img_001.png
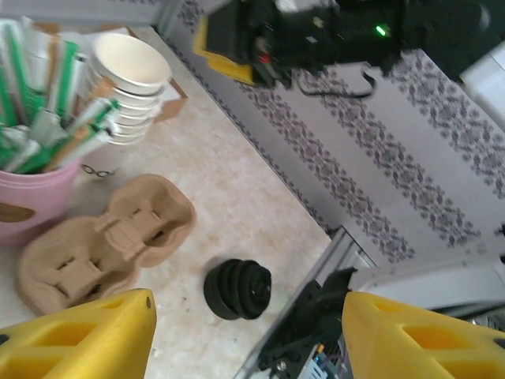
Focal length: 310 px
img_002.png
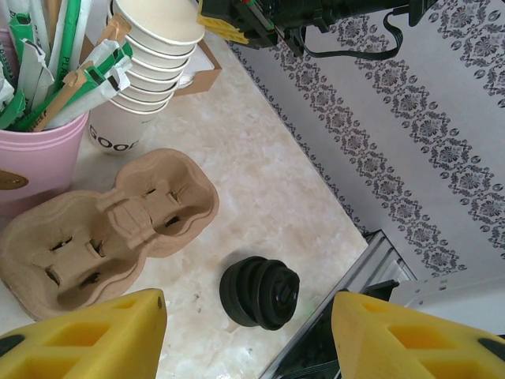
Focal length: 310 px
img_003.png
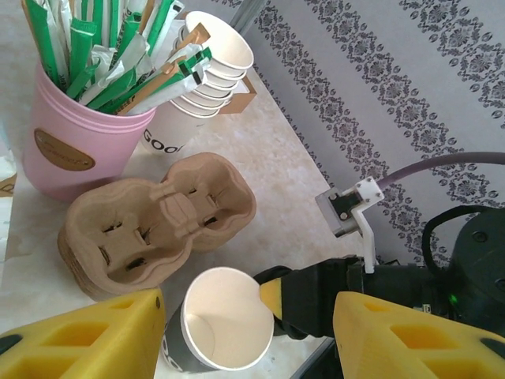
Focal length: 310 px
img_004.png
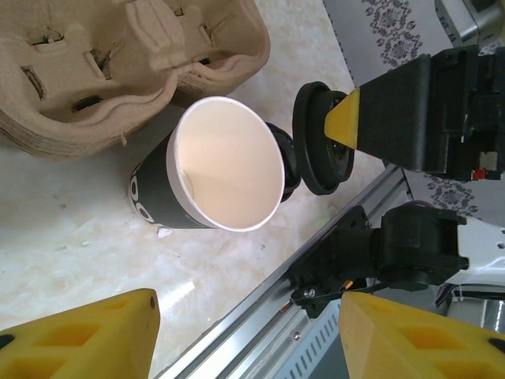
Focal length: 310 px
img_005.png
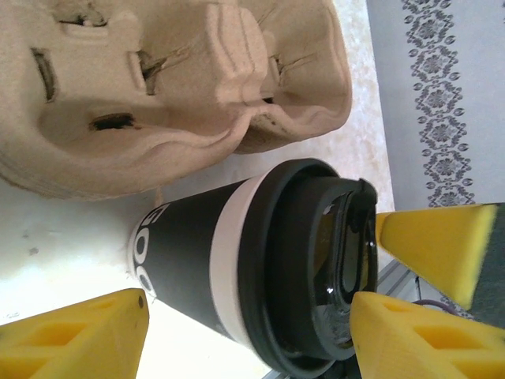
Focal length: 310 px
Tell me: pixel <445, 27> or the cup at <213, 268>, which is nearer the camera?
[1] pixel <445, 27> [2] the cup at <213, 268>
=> 2
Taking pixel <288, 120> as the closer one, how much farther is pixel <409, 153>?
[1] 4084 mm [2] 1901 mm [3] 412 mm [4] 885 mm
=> 3
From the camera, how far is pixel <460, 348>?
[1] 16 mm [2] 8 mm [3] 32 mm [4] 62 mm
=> 4
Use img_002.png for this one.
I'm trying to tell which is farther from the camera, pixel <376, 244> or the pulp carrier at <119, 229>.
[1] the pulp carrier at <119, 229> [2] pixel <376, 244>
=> 2
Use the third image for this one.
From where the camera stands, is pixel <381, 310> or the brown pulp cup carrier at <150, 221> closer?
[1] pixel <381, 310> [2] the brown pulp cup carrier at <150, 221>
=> 1
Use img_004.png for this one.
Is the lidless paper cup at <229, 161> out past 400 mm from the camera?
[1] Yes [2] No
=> 2
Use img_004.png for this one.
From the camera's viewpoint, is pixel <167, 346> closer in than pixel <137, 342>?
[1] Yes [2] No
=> 2
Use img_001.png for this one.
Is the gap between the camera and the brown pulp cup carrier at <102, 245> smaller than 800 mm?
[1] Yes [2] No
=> 1
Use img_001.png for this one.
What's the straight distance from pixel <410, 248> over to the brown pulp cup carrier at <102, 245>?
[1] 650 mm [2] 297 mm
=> 1
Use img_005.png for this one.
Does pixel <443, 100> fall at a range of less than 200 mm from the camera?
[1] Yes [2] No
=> 2
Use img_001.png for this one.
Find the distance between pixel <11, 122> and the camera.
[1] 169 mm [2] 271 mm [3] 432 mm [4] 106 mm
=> 2
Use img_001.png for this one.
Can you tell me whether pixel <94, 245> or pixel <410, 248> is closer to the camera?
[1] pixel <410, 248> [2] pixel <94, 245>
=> 2
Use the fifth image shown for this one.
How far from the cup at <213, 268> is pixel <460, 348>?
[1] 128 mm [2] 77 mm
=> 2
